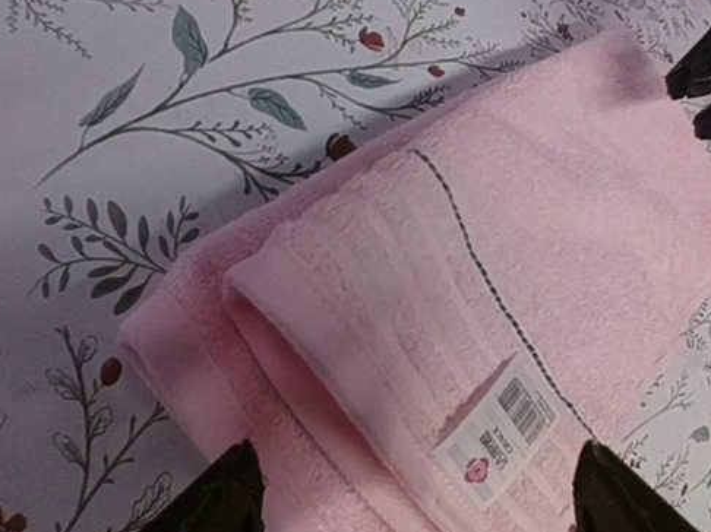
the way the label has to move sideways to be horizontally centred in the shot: left.
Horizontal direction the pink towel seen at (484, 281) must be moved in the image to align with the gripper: left.
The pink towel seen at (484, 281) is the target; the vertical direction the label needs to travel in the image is up.
